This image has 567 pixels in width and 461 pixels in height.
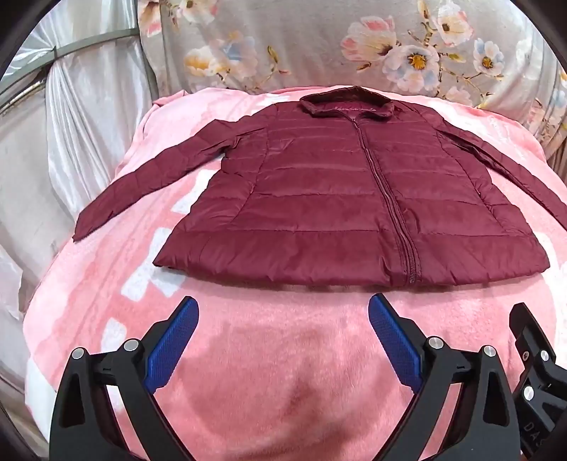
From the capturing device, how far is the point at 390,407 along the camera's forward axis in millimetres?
117

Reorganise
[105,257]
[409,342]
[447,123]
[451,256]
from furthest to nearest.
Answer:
[447,123], [105,257], [451,256], [409,342]

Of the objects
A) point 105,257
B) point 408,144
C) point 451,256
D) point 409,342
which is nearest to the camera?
point 409,342

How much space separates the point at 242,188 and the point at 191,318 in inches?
8.38

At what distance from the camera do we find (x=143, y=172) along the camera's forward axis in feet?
1.324

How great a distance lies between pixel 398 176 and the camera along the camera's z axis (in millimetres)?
263

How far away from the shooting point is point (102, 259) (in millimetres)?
262

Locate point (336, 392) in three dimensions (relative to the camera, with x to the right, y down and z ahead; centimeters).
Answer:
(4.0, 11.9, 13.4)

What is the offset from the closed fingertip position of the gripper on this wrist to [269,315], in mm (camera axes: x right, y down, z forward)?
(-13, 34, 55)

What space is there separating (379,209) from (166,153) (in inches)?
18.17

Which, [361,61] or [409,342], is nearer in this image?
[409,342]

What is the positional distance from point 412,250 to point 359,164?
0.169m

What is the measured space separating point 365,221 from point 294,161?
0.158 metres

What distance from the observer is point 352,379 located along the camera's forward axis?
0.139 meters

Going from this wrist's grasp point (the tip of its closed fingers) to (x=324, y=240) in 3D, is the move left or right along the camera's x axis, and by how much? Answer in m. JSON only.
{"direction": "right", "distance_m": 0.036}

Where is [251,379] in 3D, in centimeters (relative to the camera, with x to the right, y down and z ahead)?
(-2.7, 11.5, 14.9)

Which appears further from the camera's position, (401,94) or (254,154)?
(401,94)

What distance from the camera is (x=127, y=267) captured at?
24.4 cm

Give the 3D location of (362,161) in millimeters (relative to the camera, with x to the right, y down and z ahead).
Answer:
(116, -113, 298)

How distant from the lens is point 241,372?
154mm

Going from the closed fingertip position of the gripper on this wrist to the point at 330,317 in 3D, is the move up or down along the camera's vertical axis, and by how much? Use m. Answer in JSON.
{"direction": "down", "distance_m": 0.034}

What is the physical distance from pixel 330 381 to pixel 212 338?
0.356 ft

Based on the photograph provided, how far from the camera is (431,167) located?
0.276m

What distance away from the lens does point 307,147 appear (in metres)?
0.344

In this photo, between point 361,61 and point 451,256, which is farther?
point 361,61

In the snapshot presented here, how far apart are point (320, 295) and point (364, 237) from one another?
67 millimetres

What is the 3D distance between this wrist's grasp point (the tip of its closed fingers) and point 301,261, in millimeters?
56
